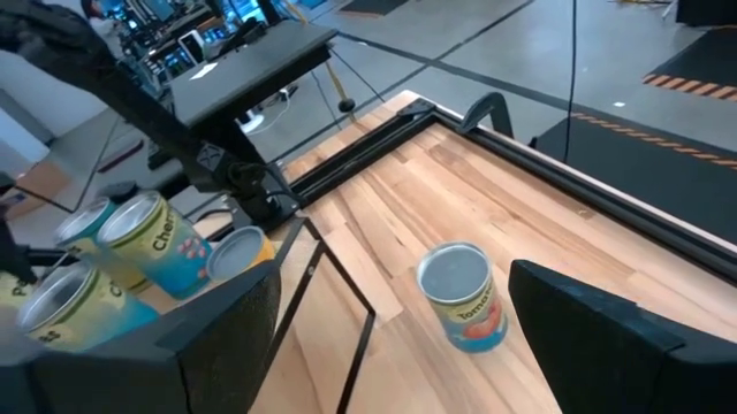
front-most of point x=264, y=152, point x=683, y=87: point x=683, y=87
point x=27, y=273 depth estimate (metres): 0.35
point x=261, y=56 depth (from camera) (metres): 1.04
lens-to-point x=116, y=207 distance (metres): 0.42
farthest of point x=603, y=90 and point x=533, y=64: point x=533, y=64
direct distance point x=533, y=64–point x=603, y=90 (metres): 0.58
